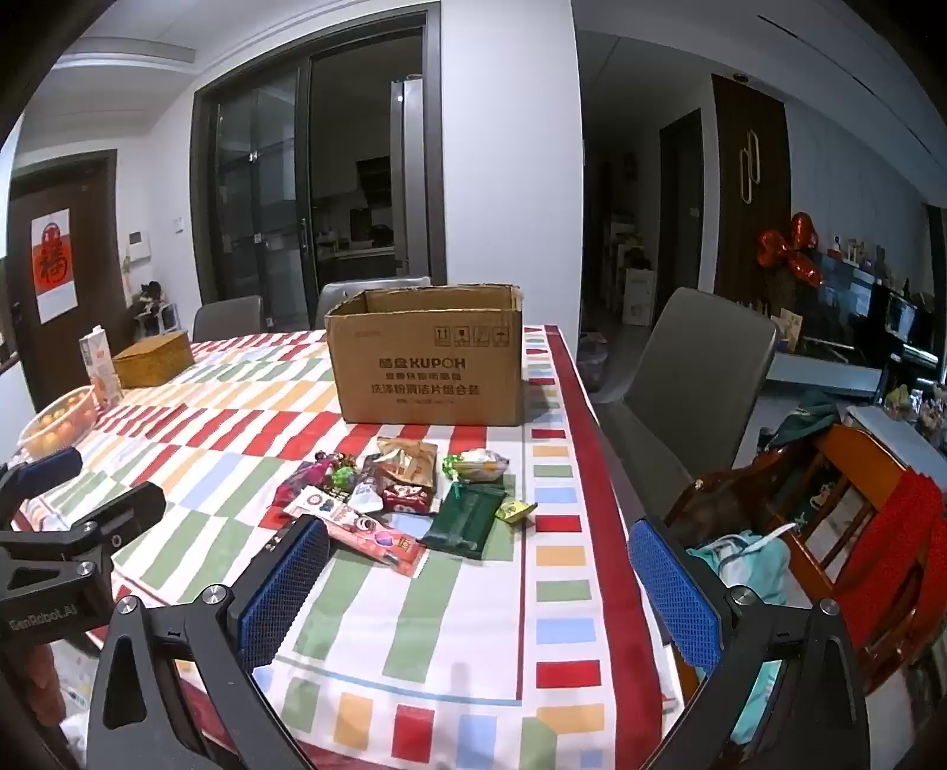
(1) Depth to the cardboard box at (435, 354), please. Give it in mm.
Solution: 409
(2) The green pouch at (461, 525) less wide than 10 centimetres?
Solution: yep
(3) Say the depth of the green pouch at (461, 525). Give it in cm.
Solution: 30.0
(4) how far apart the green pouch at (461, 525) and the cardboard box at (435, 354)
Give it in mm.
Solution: 197
